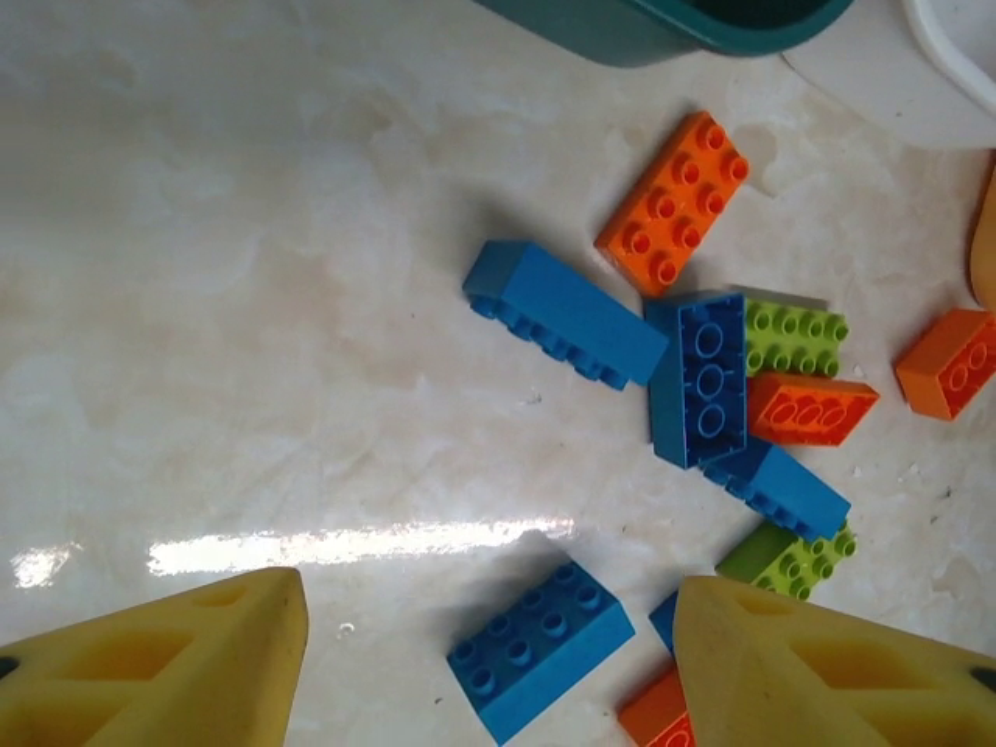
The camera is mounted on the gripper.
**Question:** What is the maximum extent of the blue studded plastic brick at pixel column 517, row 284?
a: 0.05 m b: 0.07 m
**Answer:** b

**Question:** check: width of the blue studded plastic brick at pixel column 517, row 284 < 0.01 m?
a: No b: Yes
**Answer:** a

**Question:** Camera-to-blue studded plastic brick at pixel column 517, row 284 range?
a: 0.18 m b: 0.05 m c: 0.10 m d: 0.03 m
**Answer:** a

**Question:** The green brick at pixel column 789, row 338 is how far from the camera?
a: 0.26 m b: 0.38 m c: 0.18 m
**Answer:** a

